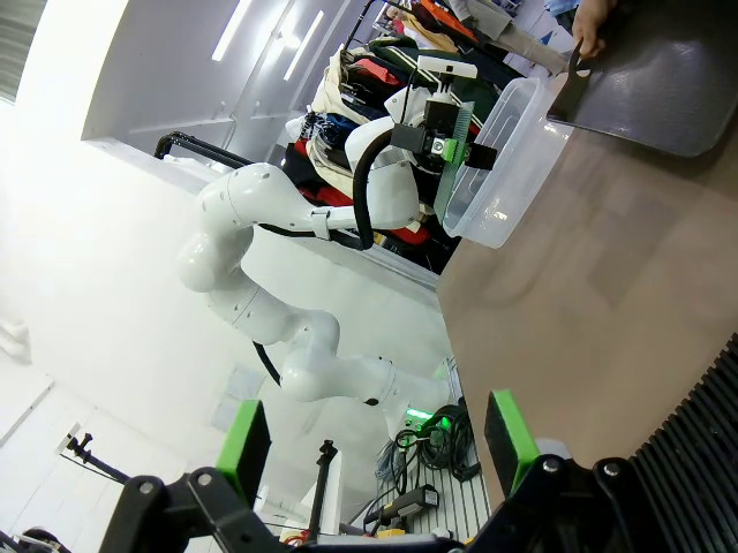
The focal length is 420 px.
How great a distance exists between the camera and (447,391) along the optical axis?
0.969m

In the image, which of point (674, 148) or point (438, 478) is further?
point (438, 478)

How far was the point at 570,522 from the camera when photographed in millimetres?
84

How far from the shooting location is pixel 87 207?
1.885 m

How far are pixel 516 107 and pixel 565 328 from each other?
1.601 ft

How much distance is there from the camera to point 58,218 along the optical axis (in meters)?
1.911

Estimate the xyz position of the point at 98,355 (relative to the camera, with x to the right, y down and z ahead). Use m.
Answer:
(-1.756, 0.445, 2.261)

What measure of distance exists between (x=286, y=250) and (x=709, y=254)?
1801 mm

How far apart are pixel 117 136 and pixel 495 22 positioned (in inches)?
107.15

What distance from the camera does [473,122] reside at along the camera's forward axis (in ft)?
5.513

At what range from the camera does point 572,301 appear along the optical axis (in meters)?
0.474

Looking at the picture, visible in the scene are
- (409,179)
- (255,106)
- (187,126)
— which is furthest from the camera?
(255,106)

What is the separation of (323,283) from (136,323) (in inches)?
45.43

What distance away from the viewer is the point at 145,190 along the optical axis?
72.50 inches

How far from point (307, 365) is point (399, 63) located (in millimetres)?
1410

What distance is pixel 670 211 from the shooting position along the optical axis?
35.4cm

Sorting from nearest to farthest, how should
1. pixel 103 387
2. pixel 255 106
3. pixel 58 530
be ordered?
pixel 58 530, pixel 103 387, pixel 255 106

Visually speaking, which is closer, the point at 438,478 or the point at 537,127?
the point at 537,127

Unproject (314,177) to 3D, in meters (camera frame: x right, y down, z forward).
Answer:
(-0.297, -0.572, 2.129)

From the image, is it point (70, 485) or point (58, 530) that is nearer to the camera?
point (58, 530)

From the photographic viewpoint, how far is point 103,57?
5.093 ft

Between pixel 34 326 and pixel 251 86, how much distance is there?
315.0 cm

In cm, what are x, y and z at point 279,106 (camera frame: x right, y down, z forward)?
(-127.8, -253.2, 538.2)
